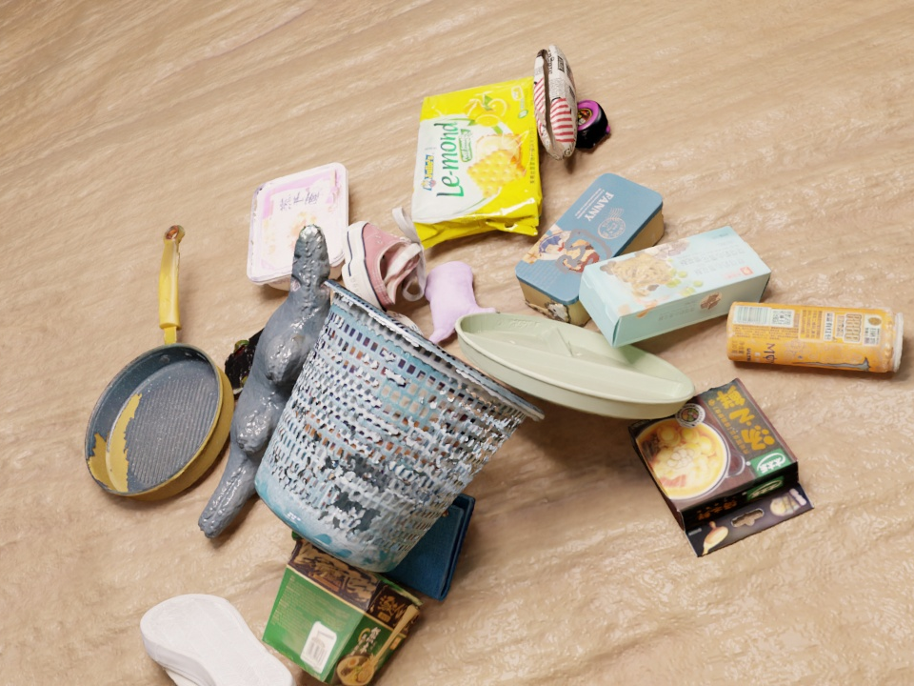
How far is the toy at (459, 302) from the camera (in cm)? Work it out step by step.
Endpoints: (432, 341), (492, 307)
Actual size: about 7.9 cm
Size in the image = sqrt((492 - 432)^2 + (341 - 307)^2) = 69 px
Focal length: about 870 px
Depth = focal length * actual size / size in the image = 870 * 7.9 / 69 = 99.6 cm
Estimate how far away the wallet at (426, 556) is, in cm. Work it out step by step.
Endpoints: (475, 500), (395, 583)
Actual size: about 11.4 cm
Size in the image = sqrt((475 - 395)^2 + (583 - 500)^2) = 115 px
Depth = focal length * actual size / size in the image = 870 * 11.4 / 115 = 86.2 cm
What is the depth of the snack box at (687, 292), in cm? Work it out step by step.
Endpoints: (586, 310), (762, 261)
Actual size: about 18.5 cm
Size in the image = sqrt((762 - 586)^2 + (310 - 261)^2) = 183 px
Depth = focal length * actual size / size in the image = 870 * 18.5 / 183 = 88.0 cm
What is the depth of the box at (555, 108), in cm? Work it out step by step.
Endpoints: (555, 45), (555, 158)
Actual size: about 13.6 cm
Size in the image = 158 - 45 = 113 px
Depth = focal length * actual size / size in the image = 870 * 13.6 / 113 = 104.7 cm
